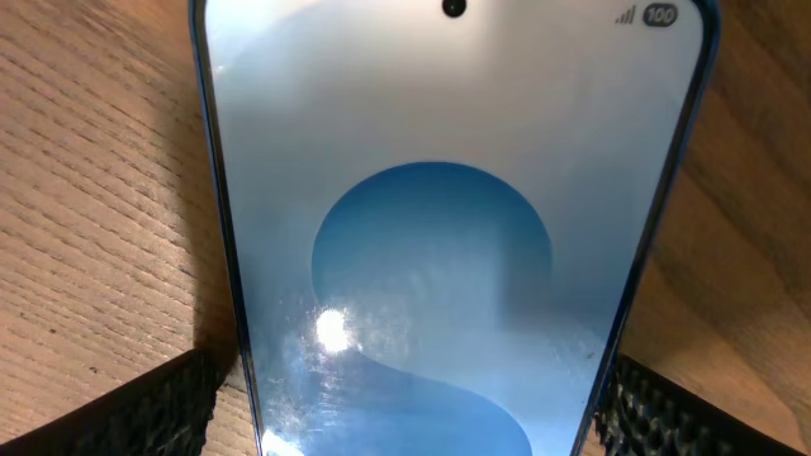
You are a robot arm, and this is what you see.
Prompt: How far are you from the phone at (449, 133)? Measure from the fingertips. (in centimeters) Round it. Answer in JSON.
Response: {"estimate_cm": 6}

